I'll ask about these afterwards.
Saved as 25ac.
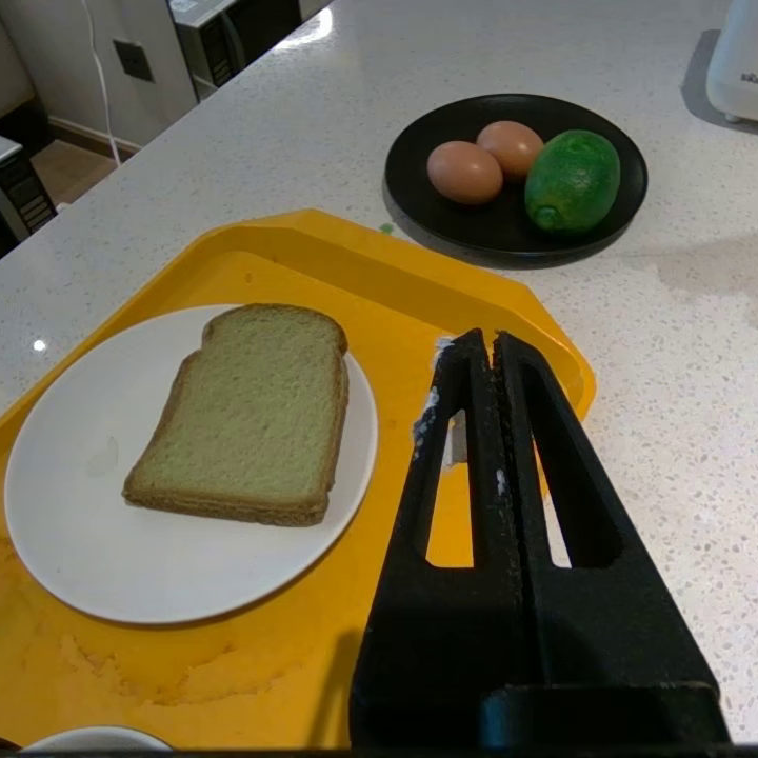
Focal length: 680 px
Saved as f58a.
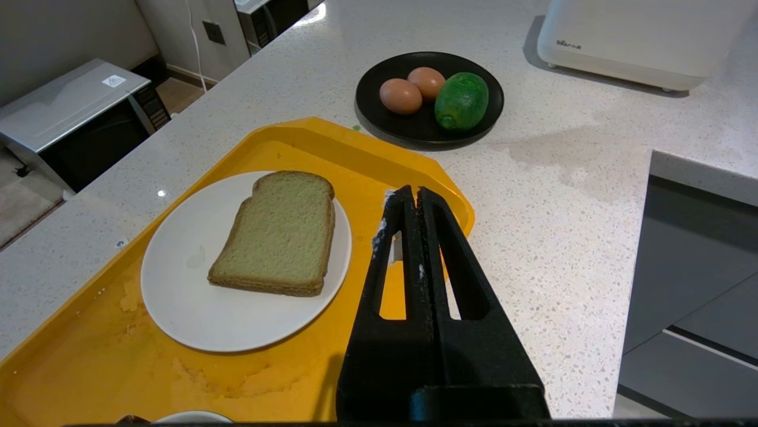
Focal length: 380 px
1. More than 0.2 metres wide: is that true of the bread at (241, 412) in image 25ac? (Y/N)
N
